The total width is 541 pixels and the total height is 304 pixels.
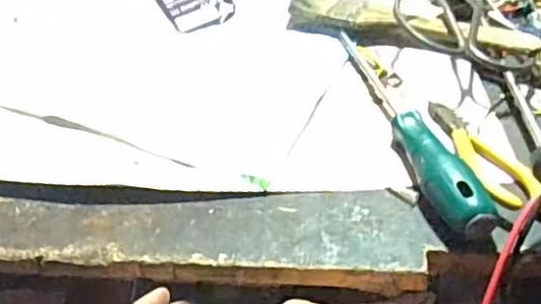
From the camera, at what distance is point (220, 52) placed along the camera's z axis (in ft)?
1.64

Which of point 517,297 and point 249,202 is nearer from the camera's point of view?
point 249,202

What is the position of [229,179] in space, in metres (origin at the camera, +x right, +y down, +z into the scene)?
(-0.026, 0.016, 0.397)

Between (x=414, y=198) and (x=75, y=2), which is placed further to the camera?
(x=75, y=2)

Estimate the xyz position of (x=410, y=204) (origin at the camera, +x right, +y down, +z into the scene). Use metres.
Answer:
(0.081, 0.030, 0.382)

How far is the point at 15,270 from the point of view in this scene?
1.235 feet

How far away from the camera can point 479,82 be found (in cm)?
45.3

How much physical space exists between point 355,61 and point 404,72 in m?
0.04

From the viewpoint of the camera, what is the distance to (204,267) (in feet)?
1.18

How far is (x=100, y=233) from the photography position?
374mm

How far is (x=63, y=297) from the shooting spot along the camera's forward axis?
45.6 centimetres

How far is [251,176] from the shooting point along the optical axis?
1.291 feet

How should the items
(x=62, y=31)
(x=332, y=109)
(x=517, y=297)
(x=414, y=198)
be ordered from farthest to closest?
(x=62, y=31)
(x=517, y=297)
(x=332, y=109)
(x=414, y=198)

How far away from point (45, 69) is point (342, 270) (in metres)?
0.29

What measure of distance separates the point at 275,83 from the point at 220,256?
156 mm

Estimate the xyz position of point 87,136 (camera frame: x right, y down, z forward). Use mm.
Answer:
(-127, -11, 431)

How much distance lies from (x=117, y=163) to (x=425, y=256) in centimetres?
19.7

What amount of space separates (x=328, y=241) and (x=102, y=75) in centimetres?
23.0

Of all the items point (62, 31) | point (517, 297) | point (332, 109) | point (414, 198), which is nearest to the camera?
point (414, 198)

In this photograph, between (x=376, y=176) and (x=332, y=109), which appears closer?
(x=376, y=176)

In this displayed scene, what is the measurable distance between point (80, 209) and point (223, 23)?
0.21 meters

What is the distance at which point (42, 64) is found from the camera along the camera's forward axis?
0.50 m

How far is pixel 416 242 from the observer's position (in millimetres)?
363
